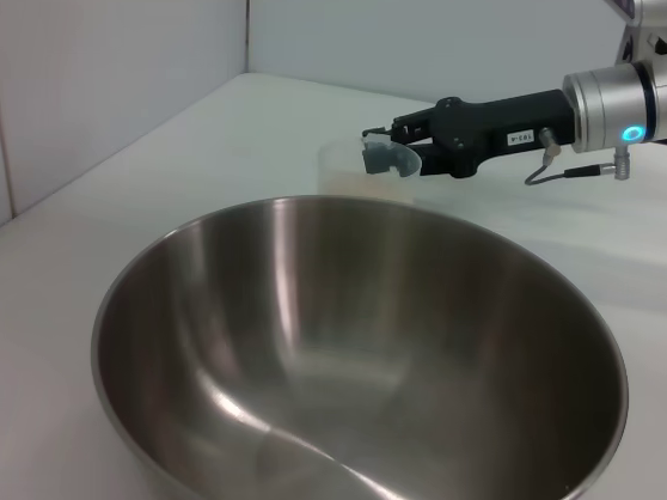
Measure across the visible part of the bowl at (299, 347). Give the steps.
Physical size ~ 21.0 cm
Opposite edges: (92, 348), (617, 348)
Apparent size = 617 - 92 = 525 px
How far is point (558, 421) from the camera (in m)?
0.320
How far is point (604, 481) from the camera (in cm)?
36.1
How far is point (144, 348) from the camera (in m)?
0.334
